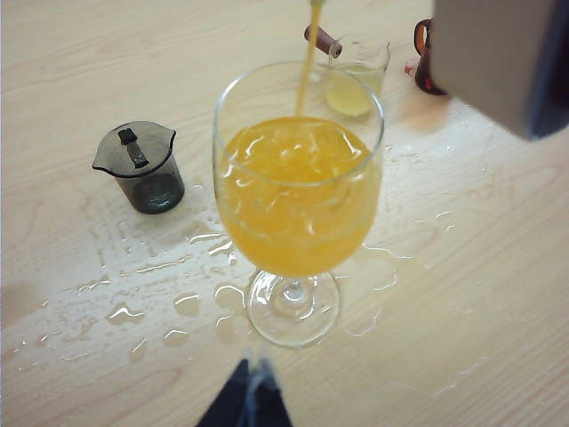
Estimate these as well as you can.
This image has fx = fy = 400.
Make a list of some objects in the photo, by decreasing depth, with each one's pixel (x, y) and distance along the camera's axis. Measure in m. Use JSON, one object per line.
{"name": "amber glass mug", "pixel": [422, 34], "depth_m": 0.432}
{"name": "clear wine glass", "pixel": [294, 231], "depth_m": 0.163}

